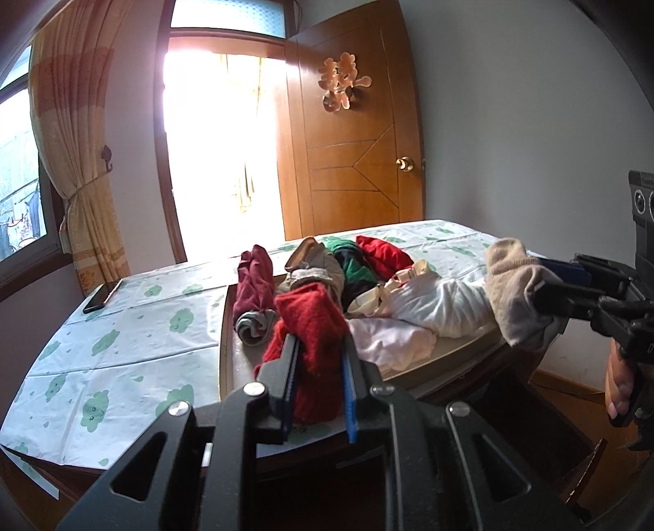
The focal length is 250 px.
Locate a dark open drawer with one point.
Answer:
(544,421)

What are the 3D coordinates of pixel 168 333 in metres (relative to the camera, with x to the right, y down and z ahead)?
(-0.223, 0.080, 0.311)

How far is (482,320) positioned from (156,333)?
42.6 centimetres

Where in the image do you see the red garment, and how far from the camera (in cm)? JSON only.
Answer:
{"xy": [313, 346], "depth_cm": 10.6}

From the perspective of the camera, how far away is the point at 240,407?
67 mm

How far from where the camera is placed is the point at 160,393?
206mm

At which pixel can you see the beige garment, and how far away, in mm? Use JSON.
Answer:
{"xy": [517, 294], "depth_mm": 107}

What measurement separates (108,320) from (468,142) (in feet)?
4.171

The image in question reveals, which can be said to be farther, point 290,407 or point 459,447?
point 290,407

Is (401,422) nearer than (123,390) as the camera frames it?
Yes

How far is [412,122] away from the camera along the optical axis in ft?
2.769

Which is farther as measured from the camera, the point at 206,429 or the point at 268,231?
the point at 268,231

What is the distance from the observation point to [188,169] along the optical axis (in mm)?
2251

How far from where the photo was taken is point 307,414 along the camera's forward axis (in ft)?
0.349

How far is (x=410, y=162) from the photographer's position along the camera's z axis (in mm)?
930

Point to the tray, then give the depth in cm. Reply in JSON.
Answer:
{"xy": [227, 346], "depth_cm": 26.1}

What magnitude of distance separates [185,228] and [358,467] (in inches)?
107.90

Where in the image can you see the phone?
[102, 295]

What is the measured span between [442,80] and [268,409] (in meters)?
1.226

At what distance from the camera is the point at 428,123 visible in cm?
86.0

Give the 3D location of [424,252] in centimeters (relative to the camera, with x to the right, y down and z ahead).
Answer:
(22.9, -5.9, 52.5)

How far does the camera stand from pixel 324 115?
1098 millimetres
